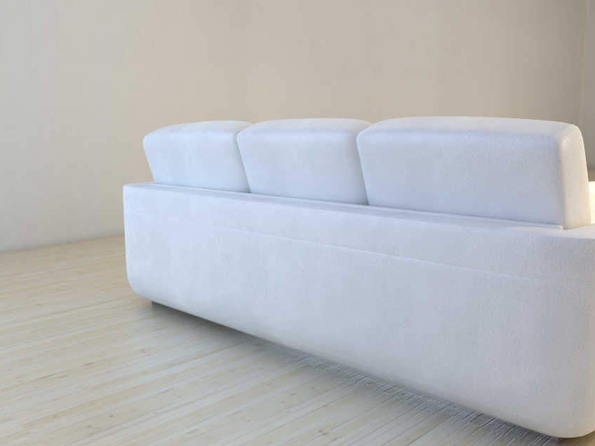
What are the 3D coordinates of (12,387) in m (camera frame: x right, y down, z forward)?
(-0.93, 0.54, 2.01)

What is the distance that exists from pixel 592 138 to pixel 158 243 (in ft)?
34.7

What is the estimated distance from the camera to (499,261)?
161 centimetres

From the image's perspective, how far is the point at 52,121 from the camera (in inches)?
171

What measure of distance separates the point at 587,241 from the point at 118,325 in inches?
74.5

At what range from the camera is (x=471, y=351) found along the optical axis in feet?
5.55

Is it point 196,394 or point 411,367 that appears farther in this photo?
point 196,394

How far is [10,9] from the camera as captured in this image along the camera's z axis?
4.07 meters

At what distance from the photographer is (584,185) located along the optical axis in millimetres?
1675

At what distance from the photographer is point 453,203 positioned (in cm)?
182

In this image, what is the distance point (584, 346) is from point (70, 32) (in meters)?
4.03

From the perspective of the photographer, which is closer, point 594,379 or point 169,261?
point 594,379

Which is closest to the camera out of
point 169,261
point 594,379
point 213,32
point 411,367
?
point 594,379

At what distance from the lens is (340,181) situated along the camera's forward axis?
208 centimetres

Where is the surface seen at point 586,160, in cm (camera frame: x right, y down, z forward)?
(520, -113, 1144)

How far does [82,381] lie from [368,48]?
5.57 metres

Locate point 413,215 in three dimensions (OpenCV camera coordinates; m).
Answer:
(0.33, -0.02, 1.82)

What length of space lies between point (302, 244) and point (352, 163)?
12.3 inches

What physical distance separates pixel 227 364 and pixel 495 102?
7.85 meters

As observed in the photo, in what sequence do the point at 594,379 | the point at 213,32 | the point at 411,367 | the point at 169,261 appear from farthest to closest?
1. the point at 213,32
2. the point at 169,261
3. the point at 411,367
4. the point at 594,379

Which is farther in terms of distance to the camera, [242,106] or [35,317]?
[242,106]

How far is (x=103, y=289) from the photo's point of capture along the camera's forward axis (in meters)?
3.22

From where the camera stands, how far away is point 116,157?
4.75 metres
